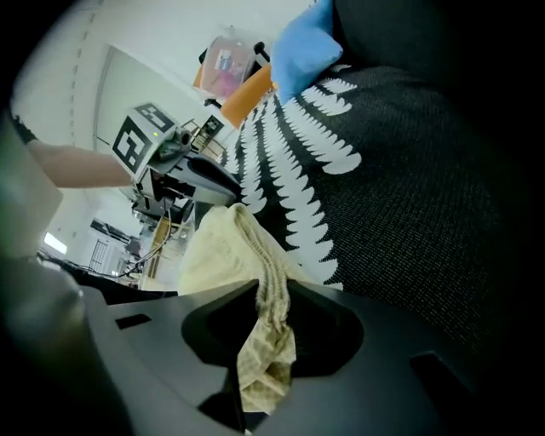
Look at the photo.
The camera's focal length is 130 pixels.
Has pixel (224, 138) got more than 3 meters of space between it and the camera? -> no
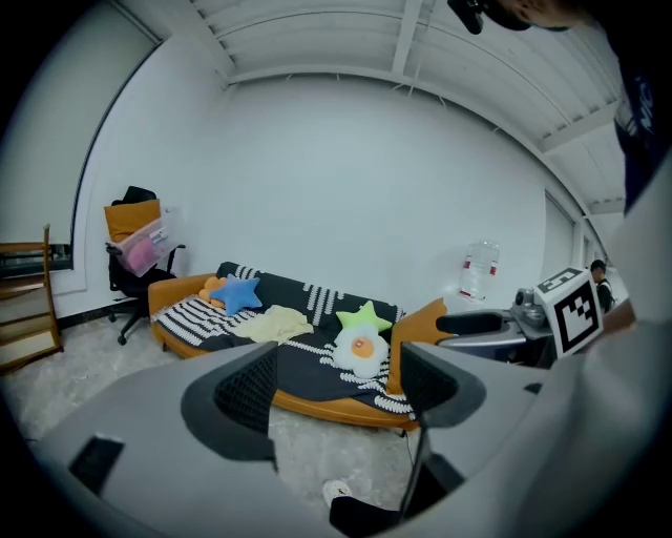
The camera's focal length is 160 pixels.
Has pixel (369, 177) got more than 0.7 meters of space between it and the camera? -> yes
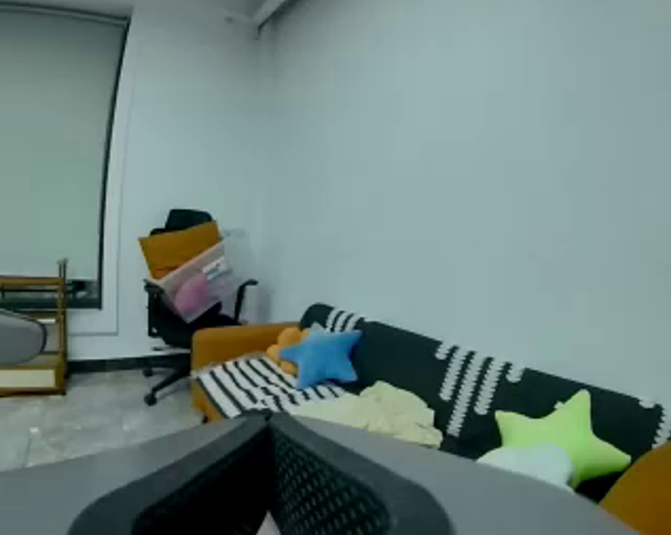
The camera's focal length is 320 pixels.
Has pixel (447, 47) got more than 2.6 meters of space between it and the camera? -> no
